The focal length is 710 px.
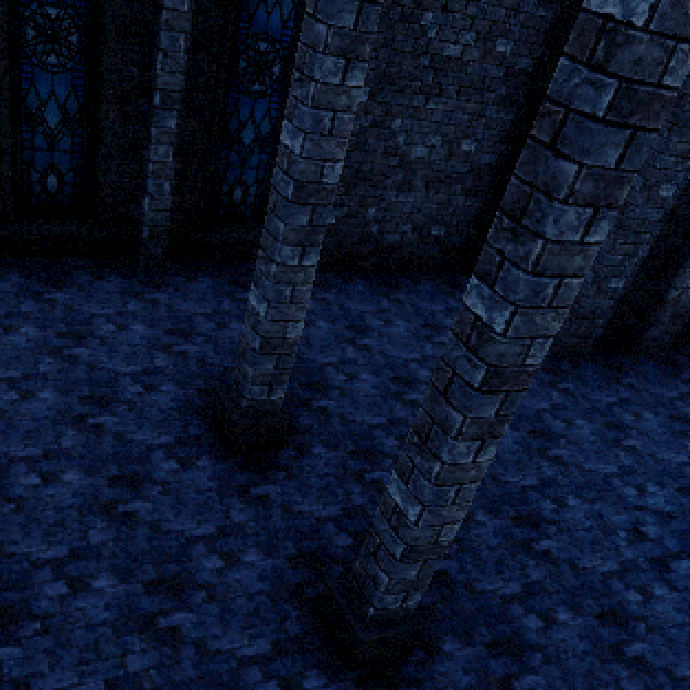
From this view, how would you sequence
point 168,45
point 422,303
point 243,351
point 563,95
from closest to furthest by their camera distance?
point 563,95, point 243,351, point 168,45, point 422,303

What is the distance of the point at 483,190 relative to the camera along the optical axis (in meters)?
14.4

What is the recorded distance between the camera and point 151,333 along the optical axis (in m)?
10.0

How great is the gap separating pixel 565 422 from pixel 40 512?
7.65 metres

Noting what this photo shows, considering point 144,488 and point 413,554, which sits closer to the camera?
point 413,554

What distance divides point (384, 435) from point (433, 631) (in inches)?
125

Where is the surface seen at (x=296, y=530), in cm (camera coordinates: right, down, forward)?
(-52, 200, 732)

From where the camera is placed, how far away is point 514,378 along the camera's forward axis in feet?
15.6

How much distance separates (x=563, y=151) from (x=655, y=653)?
18.3 ft

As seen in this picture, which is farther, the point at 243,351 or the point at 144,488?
the point at 243,351

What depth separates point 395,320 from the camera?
40.7ft

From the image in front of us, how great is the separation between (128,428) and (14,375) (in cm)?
164

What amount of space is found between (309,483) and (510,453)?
3155 mm

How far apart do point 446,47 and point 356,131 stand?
6.08ft

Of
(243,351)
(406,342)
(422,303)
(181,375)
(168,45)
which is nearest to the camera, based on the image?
(243,351)

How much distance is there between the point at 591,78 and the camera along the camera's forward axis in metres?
3.99

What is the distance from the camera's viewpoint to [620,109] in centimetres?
396

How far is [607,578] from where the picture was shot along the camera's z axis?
8.00 metres

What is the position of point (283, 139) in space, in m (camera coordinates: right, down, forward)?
(-0.60, -1.81, 6.93)

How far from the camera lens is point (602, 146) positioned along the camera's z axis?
4.04 meters

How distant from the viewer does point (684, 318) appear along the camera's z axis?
1376 cm

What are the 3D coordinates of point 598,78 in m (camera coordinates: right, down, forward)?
(1.23, -1.26, 3.96)

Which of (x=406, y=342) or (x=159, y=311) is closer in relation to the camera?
(x=159, y=311)
